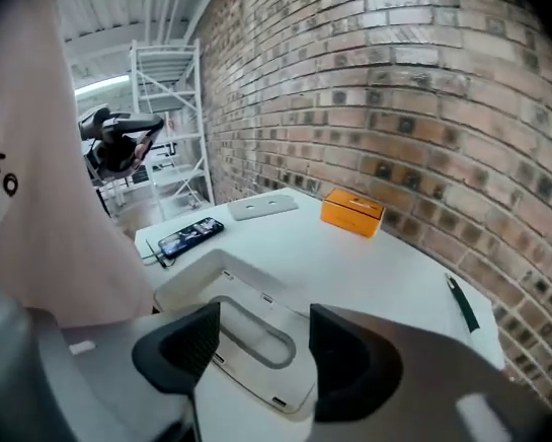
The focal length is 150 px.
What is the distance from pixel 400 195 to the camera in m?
0.34

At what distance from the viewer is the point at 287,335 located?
0.18m

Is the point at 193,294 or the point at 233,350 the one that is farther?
the point at 193,294

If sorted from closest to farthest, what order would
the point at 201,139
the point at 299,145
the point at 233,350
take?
the point at 233,350 < the point at 299,145 < the point at 201,139

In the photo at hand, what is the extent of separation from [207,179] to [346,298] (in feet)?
5.44

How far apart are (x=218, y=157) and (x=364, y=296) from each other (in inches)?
53.57

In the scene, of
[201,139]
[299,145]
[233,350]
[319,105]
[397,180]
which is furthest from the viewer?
[201,139]

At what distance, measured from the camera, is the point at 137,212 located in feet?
5.91

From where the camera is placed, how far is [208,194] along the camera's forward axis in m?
1.64

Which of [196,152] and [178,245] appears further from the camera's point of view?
[196,152]

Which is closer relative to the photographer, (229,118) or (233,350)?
(233,350)

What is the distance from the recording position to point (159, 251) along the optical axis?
0.935 feet

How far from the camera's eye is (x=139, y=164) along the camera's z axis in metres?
0.20

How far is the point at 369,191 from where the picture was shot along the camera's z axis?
40.9 cm

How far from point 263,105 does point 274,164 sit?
0.926 feet

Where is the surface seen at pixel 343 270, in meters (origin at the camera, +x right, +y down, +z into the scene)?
(0.135, 0.095, 0.280)

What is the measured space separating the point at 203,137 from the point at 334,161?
138.0 cm

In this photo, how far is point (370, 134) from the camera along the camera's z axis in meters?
0.35

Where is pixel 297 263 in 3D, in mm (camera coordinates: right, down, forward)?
(42, 82, 293)

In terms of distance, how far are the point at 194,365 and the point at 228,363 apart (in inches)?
5.28

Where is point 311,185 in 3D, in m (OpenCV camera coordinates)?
(0.134, -0.136, 0.570)

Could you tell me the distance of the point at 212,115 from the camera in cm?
107.9

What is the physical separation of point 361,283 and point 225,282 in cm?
24.7
